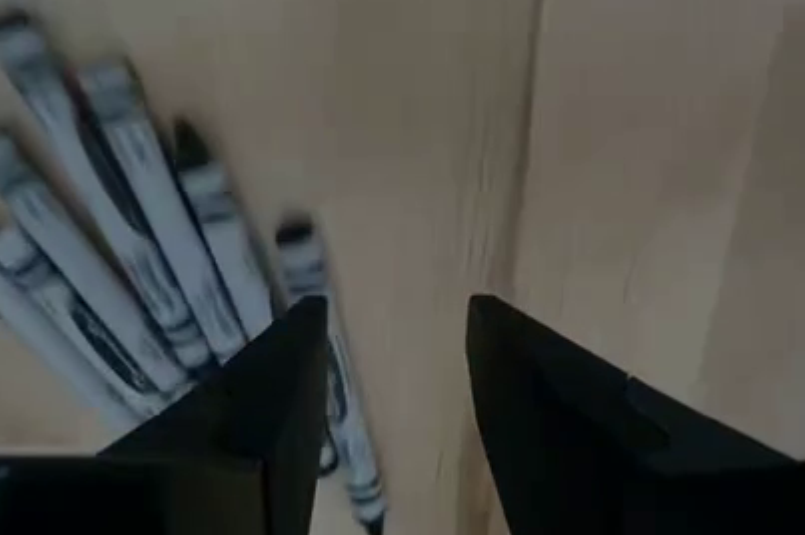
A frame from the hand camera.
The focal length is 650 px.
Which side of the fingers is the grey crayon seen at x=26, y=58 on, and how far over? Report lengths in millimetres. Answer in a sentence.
In the left-right direction, the grey crayon seen at x=26, y=58 is displaced from the claw by 69 millimetres to the left.
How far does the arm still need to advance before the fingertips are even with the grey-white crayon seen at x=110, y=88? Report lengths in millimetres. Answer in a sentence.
Looking down the gripper's axis, the fingertips are behind the grey-white crayon seen at x=110, y=88 by 27 millimetres.
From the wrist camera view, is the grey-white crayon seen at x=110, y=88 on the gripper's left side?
yep
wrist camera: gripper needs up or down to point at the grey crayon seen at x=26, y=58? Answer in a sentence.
Seen from the hand camera, aiming at the grey crayon seen at x=26, y=58 calls for a shift up.
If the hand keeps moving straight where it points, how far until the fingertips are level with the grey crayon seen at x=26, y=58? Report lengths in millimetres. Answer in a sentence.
The forward distance from the fingertips along the gripper's axis to the grey crayon seen at x=26, y=58 is 26 millimetres.
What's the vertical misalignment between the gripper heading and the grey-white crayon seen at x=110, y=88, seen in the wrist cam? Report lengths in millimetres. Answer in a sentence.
In the wrist camera image, the vertical offset of the grey-white crayon seen at x=110, y=88 from the gripper's pointing line is 33 millimetres up.
